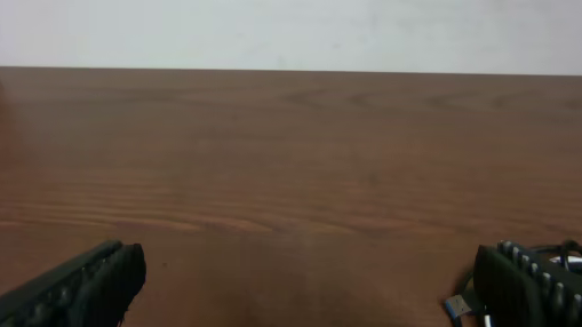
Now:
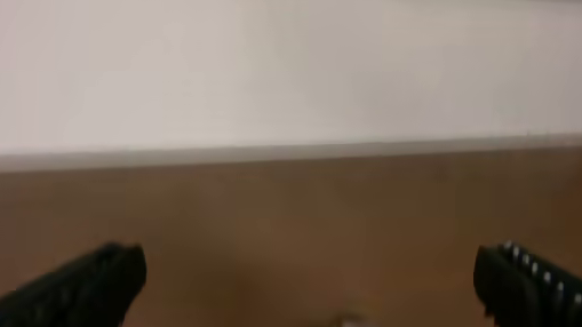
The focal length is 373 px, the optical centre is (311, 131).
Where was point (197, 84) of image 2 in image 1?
out of view
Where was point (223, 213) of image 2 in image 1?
[344, 114]
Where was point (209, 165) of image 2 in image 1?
[326, 75]
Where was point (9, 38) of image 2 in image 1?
out of view
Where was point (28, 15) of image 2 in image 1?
out of view
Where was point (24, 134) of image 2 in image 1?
[130, 22]
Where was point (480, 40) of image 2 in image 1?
out of view
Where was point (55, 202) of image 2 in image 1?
[152, 93]
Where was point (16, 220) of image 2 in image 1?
[110, 103]
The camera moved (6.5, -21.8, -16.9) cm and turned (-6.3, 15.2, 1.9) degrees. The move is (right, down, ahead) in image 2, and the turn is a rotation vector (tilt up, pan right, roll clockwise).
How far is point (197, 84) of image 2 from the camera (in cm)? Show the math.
Match in image 1: out of view, so can't triangulate
Depth ≈ 64.1 cm
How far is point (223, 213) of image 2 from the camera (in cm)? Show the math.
Match in image 1: (344, 114)
Lens distortion: small
Without the rotation = (344, 114) rotated by (6.3, -15.2, -1.9) degrees = (243, 72)
Parallax in y = 72 − 213 = -141 px
Pixels from centre = 72 − 131 = -59 px
Depth = (focal length × move down − pixels from centre × move ahead) ÷ parallax = (373 × (-21.8) − (-59) × (-16.9)) ÷ (-141) = (-8131.4 − 997.1) ÷ (-141) = -9128.5 ÷ (-141) = 64.7 cm
